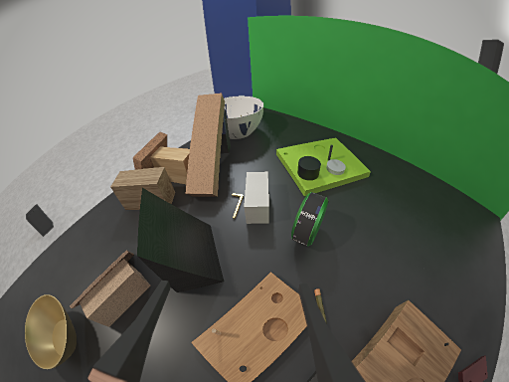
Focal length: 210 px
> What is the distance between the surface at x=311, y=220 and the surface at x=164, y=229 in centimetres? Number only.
20.9
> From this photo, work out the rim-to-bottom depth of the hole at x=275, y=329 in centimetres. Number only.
1.2
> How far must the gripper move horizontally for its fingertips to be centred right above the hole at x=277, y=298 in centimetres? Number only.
5.6
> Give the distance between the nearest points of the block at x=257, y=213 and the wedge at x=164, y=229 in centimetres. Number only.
6.6
